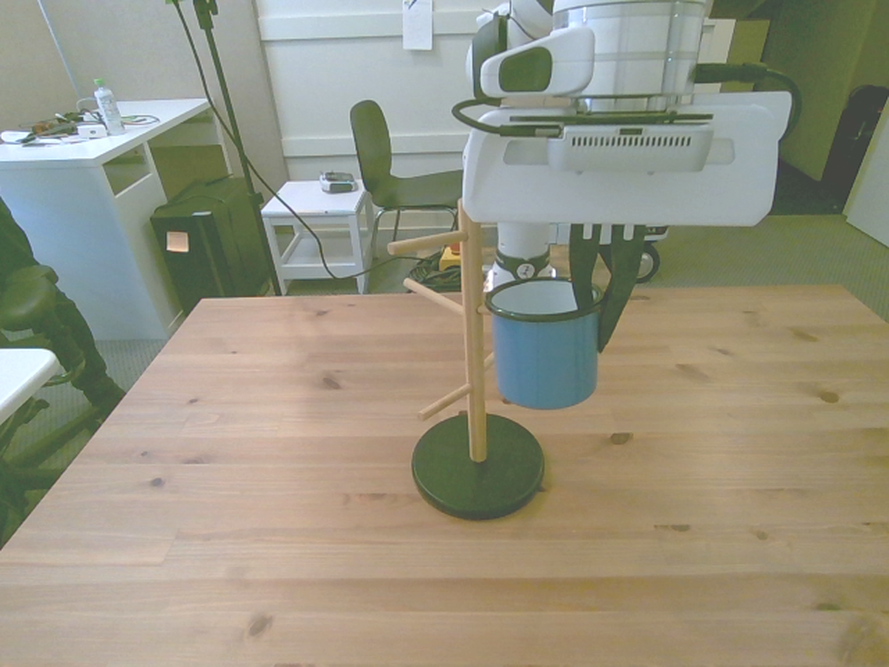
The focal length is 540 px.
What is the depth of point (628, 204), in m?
0.354
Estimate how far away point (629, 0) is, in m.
0.286
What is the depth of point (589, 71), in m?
0.306
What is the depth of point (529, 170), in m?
0.356
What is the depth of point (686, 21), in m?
0.293
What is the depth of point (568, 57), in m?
0.307
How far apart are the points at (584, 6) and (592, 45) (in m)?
0.021
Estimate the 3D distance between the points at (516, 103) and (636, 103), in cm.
7.1
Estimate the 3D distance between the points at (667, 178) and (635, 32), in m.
0.091
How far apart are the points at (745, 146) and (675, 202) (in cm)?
4.9
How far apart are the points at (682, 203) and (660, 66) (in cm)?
8.8
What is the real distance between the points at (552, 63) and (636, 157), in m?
0.081
